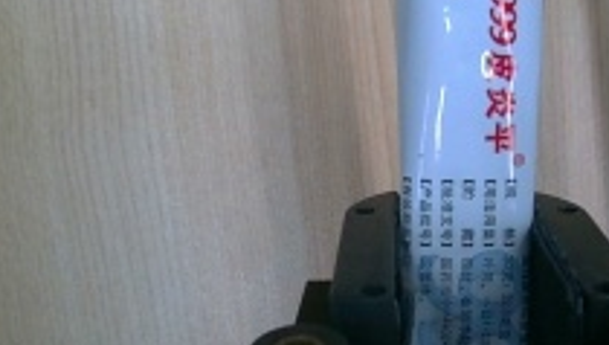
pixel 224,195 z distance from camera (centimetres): 16.0
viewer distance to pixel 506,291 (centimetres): 8.9
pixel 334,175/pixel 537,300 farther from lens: pixel 334,175
